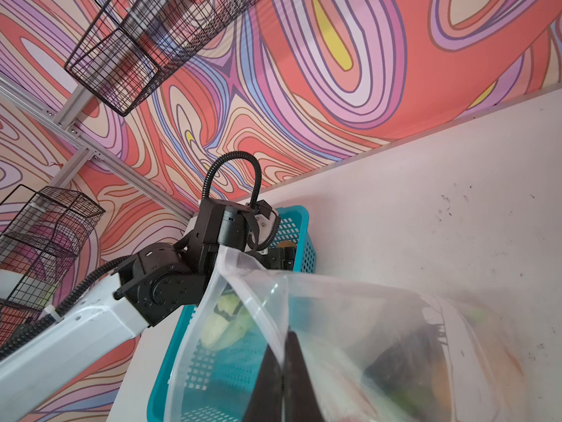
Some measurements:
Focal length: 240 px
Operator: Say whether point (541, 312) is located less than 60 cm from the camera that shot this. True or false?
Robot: true
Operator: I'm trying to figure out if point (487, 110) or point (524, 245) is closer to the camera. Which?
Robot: point (524, 245)
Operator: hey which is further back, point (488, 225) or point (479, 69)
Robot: point (479, 69)
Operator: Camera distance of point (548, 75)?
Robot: roughly 40.1 cm
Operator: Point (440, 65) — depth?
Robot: roughly 42.4 cm
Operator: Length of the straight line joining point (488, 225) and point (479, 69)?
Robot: roughly 27.1 cm
